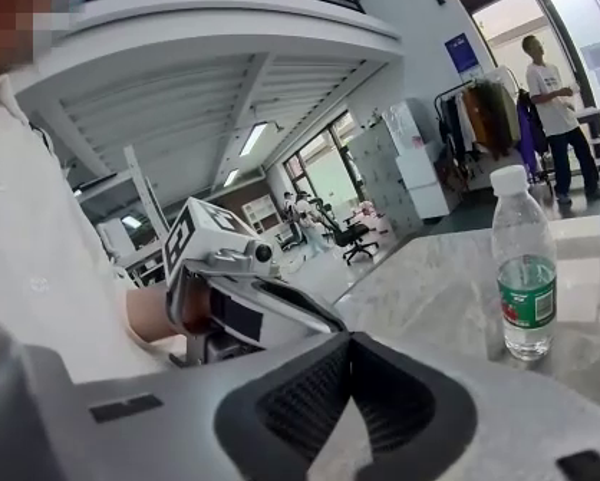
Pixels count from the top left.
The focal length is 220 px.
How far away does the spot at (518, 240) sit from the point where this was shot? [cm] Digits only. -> 12.8
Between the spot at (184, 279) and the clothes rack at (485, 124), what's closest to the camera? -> spot at (184, 279)
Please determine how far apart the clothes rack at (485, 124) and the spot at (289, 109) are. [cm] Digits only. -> 311.1
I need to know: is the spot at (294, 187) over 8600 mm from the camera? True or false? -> False.
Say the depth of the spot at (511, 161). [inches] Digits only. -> 64.4
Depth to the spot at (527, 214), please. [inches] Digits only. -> 4.7
